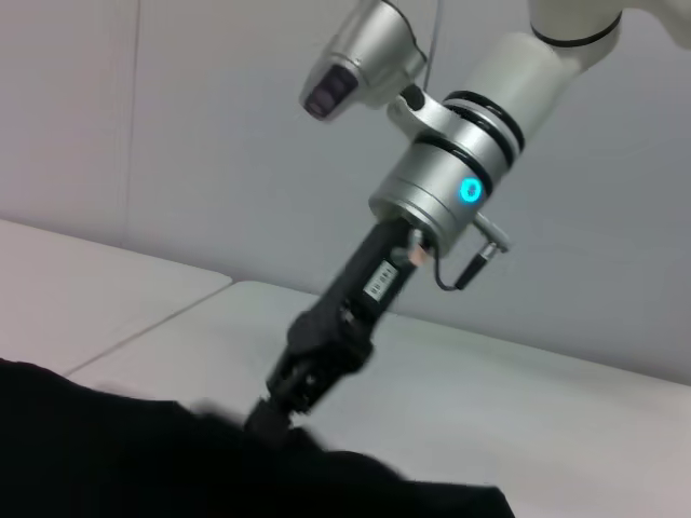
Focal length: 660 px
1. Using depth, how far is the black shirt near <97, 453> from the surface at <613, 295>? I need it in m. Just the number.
0.578
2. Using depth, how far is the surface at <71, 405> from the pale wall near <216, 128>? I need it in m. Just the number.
0.441
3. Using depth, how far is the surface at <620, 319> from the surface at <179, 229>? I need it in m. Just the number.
0.558
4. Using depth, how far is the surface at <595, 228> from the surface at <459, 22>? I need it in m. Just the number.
0.276
